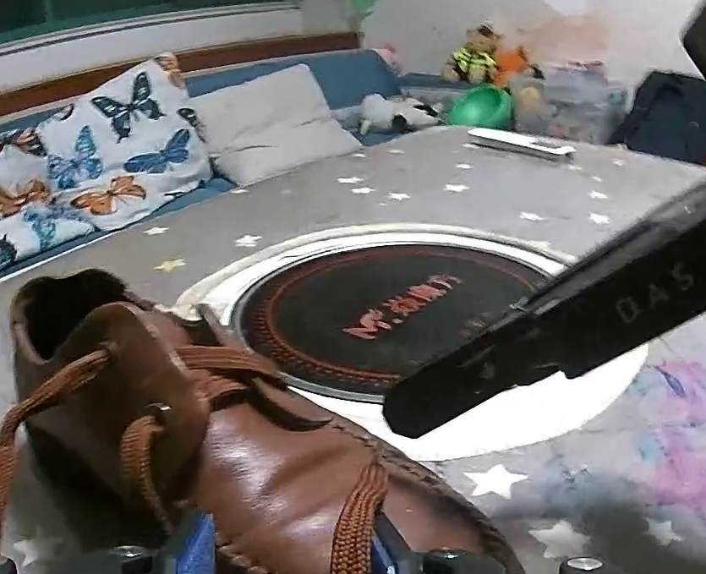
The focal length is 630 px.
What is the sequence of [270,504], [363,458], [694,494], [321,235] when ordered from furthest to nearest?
[321,235] → [694,494] → [363,458] → [270,504]

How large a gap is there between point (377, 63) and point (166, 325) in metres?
2.827

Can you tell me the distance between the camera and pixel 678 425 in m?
0.284

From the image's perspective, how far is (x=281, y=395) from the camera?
0.217 meters

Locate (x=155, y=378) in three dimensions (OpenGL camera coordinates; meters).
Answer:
(-0.061, -0.028, -0.188)

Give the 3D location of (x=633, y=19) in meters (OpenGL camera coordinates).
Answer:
(1.113, 1.075, -2.144)

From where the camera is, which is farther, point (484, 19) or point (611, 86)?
point (484, 19)

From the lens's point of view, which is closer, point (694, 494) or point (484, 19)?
point (694, 494)

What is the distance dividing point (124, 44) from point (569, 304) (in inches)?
113.47

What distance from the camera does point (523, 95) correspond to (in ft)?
7.635

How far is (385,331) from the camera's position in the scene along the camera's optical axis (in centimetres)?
39.4

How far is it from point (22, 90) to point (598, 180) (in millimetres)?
2085

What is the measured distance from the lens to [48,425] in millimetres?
237

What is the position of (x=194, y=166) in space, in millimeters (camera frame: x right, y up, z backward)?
(-523, 412, -2044)

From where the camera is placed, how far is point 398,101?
106.47 inches

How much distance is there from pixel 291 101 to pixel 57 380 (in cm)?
228.0

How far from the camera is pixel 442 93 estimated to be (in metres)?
2.679

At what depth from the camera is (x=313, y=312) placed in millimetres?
426

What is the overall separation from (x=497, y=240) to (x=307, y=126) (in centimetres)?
189.5

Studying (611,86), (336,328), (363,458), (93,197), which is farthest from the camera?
(611,86)

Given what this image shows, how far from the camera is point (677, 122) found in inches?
78.62

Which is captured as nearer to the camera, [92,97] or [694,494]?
[694,494]

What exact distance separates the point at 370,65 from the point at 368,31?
1.342 ft
